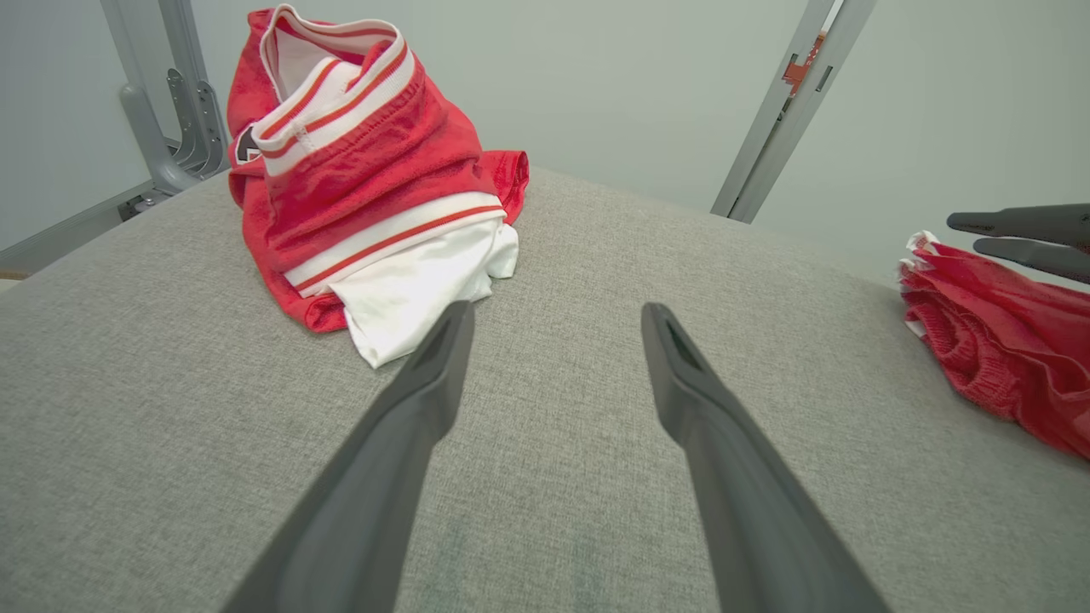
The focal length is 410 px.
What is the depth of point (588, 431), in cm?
19.4
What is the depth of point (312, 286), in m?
0.214
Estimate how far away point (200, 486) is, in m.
0.151
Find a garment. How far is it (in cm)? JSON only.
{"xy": [364, 175], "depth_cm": 19.9}
